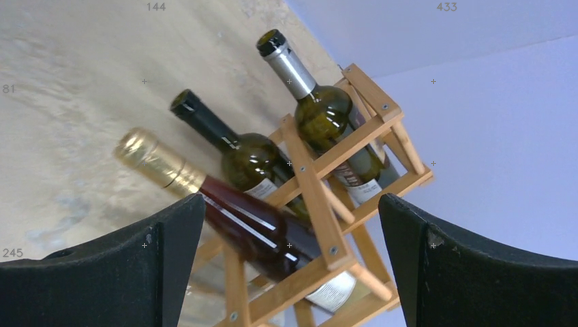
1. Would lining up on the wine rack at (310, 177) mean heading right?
yes
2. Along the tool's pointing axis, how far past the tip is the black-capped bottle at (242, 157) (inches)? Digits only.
5.2
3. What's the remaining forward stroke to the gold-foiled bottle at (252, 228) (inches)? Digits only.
1.6
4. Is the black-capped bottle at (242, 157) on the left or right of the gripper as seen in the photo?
left
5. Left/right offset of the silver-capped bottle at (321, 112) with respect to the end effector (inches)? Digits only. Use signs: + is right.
+1.2
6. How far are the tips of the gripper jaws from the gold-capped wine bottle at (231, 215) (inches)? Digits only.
4.6
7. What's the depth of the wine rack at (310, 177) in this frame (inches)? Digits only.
11.7
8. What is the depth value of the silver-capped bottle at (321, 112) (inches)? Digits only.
12.7
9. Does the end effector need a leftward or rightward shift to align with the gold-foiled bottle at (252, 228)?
left
